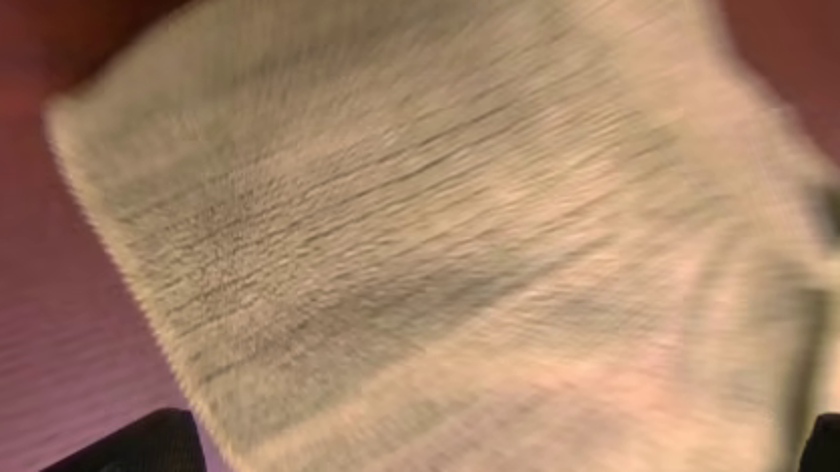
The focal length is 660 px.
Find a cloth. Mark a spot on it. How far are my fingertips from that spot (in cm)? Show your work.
Where the fingertips would meet: pixel (488, 446), depth ≈ 9.5 cm
Cloth: pixel (447, 183), depth ≈ 22.0 cm
Forward = object depth − fingertip depth = 22.0 − 9.5 = 12.5 cm
Right of the fingertips ≈ -1.5 cm
Down from the fingertips ≈ -4.4 cm
Distance = √(forward² + right² + down²) = √(12.5² + (-1.5)² + (-4.4)²) = 13.3 cm
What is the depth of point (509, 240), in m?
0.230
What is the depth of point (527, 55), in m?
0.232
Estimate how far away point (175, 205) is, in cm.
19.0
